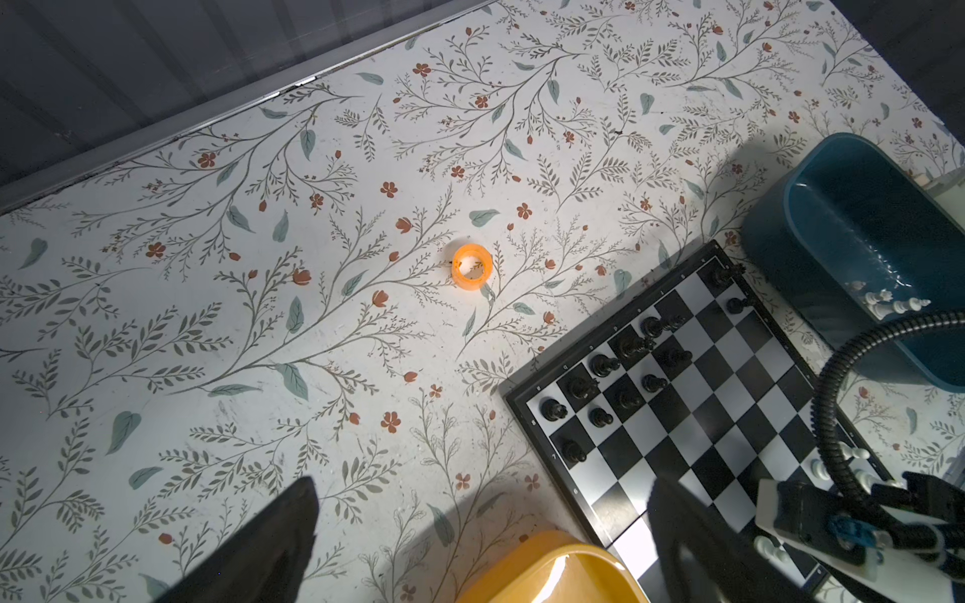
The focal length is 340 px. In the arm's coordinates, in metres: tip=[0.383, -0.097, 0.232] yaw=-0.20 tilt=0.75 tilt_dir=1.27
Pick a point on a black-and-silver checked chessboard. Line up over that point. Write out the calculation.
Black-and-silver checked chessboard: at (718, 434)
Where the gripper would land: (457, 433)
Gap right in the picture: about 0.244 m
Gap up in the picture: about -0.005 m
Picture right, in the arm's axes = (cos(yaw), sin(yaw)) = (cos(-0.20), sin(-0.20)) = (0.980, -0.199)
Picture up, in the arm's axes = (-sin(yaw), cos(yaw)) = (0.199, 0.980)
Move = gap right * picture right + gap up * picture up = 0.244 * (0.980, -0.199) + (-0.005) * (0.199, 0.980) = (0.238, -0.053) m
Goal = tip + move = (0.383, -0.097) + (0.238, -0.053) = (0.621, -0.150) m
Length of the move = sqrt(0.238^2 + (-0.053)^2) = 0.244 m
Lined up to begin with (within 0.02 m)? 0.244 >= 0.02, so no
